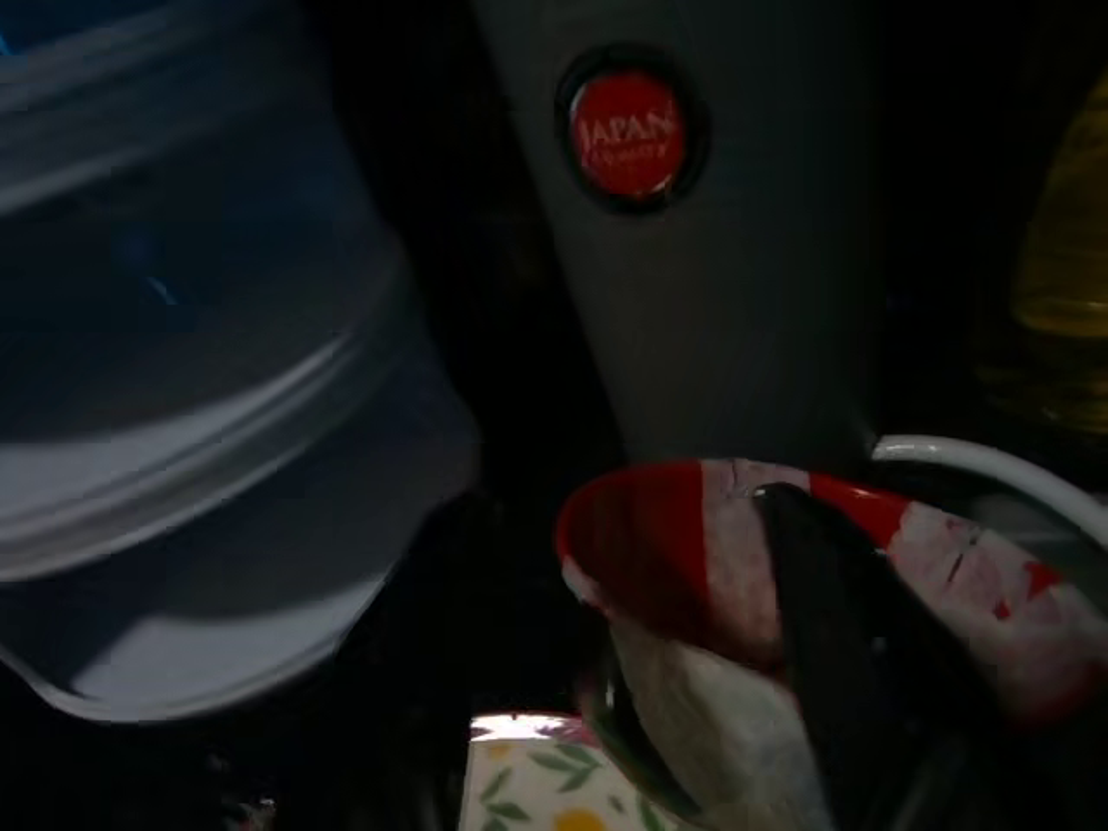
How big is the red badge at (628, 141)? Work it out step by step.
Real size ≈ 3.3 cm
Endpoints: (624, 71), (633, 199)
Size in pixels = √((633 - 624)² + (199 - 71)²) = 128 px
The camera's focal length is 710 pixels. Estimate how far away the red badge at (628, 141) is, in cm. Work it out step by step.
Distance = focal length · real size / size in pixels = 710 · 3.3 / 128 = 18.3 cm
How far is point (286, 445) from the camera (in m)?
0.242
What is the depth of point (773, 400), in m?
0.239
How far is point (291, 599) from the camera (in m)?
0.289
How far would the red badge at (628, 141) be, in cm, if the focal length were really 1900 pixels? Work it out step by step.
Distance = focal length · real size / size in pixels = 1900 · 3.3 / 128 = 49.0 cm
